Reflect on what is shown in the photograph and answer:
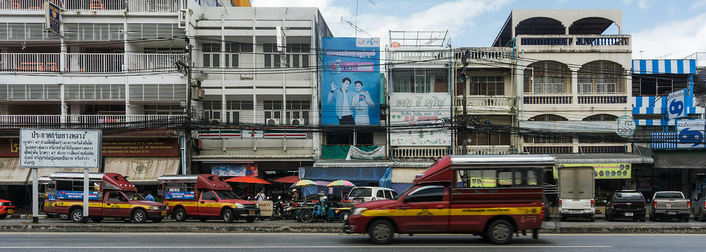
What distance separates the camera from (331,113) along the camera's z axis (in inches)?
1088

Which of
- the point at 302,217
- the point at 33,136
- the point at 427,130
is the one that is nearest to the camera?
the point at 33,136

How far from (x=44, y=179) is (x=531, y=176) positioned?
19463 mm

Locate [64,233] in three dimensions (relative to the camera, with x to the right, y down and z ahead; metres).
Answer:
(-8.70, 3.23, 15.21)

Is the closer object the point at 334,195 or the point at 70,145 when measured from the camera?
the point at 70,145

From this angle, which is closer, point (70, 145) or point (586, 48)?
point (70, 145)

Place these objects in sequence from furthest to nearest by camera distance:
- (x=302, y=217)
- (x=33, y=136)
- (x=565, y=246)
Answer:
(x=302, y=217) → (x=33, y=136) → (x=565, y=246)

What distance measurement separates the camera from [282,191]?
2880 cm

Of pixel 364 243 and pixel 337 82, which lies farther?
pixel 337 82

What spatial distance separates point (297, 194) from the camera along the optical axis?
25.2m

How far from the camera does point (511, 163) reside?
12.3 meters

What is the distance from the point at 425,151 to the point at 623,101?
440 inches

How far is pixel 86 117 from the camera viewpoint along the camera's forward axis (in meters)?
27.0

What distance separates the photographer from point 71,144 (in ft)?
57.9

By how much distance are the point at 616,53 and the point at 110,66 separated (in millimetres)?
27692

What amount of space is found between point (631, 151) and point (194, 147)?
23.6 metres

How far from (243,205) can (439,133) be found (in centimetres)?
1143

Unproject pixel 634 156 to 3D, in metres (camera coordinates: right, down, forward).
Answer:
(14.94, 1.65, 26.83)

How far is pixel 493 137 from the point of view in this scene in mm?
28359

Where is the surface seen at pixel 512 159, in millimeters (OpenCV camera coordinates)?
(3892, 808, 12352)

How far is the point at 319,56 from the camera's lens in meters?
27.7

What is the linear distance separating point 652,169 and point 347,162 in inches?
687

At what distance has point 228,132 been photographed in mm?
26547
